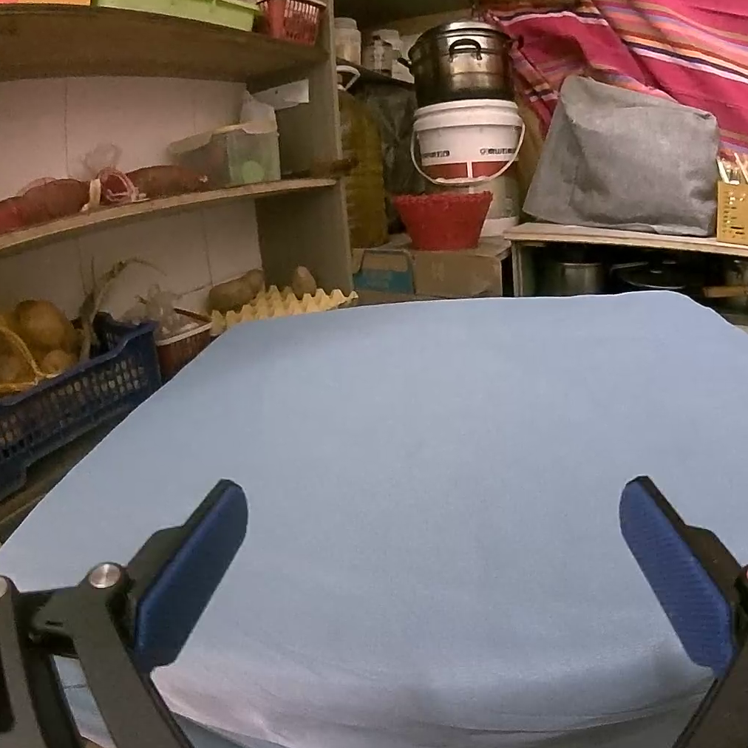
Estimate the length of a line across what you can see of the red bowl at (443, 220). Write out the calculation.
Physical span: about 17.9 cm
Opposite edges: (404, 223), (483, 220)
Apparent span = sqrt((483 - 404)^2 + (223 - 220)^2) = 79 px
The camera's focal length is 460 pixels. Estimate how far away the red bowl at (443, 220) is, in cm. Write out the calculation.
Distance from the camera = focal length * physical span / apparent span = 460 * 17.9 / 79 = 104.2 cm
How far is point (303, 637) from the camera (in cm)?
17.7
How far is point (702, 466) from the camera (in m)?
0.266
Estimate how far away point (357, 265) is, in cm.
101.8
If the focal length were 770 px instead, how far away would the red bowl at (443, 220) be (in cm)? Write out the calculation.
Distance from the camera = focal length * physical span / apparent span = 770 * 17.9 / 79 = 174.5 cm
